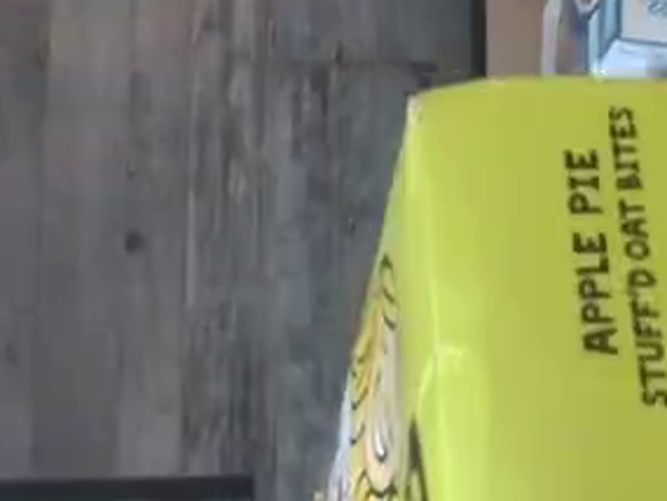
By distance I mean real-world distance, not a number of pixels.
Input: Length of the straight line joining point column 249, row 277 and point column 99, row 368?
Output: 13.8 cm
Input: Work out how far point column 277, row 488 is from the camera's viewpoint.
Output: 105.2 cm
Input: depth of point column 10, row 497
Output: 104.0 cm
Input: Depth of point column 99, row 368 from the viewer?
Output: 107.8 cm
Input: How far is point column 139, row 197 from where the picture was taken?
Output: 112.9 cm
